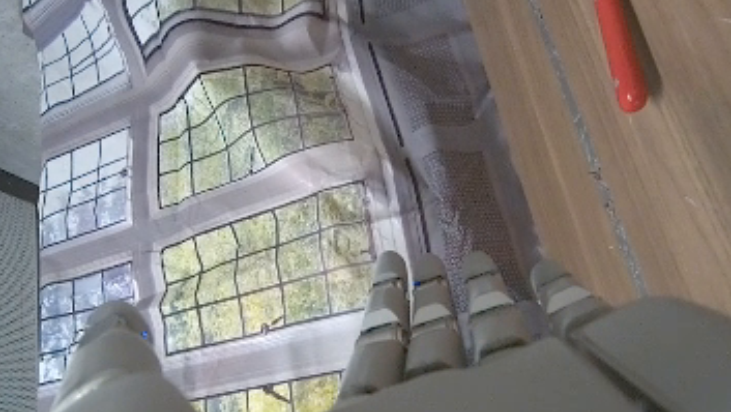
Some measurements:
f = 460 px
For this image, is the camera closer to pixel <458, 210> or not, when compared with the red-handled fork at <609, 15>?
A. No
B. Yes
A. No
